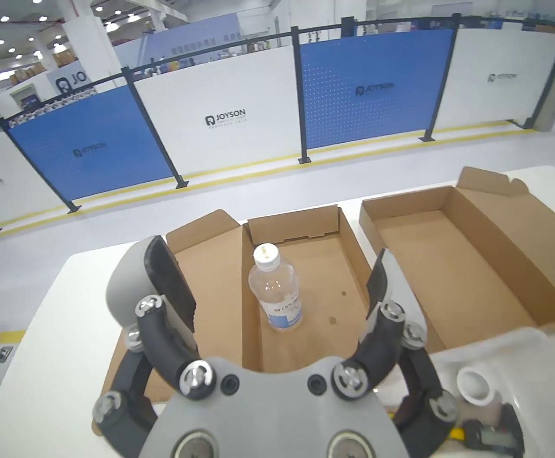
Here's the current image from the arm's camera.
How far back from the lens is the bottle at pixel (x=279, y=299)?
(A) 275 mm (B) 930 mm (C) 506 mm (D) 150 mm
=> A
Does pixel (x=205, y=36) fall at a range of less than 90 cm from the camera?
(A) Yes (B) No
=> B
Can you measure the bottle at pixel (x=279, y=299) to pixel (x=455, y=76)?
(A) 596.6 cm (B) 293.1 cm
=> B
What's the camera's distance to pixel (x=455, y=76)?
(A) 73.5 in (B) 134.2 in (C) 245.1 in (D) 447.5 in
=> A
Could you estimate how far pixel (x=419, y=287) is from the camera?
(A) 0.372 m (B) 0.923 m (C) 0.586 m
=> A
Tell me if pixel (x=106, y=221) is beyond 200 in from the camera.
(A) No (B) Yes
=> A
